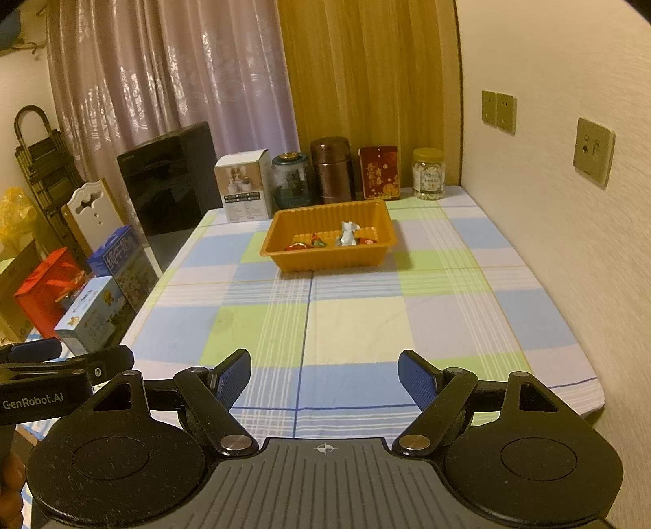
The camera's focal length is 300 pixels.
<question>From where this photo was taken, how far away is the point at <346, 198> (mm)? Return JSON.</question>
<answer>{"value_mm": 846}</answer>
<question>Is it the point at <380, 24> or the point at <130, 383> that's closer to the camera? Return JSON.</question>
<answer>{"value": "point at <130, 383>"}</answer>
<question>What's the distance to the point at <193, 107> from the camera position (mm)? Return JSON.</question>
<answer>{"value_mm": 1454}</answer>
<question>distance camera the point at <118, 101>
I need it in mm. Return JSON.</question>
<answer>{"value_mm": 1336}</answer>
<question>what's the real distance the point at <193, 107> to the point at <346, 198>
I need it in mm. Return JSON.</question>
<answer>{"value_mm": 1305}</answer>
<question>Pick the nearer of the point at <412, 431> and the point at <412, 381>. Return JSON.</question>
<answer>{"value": "point at <412, 431>"}</answer>
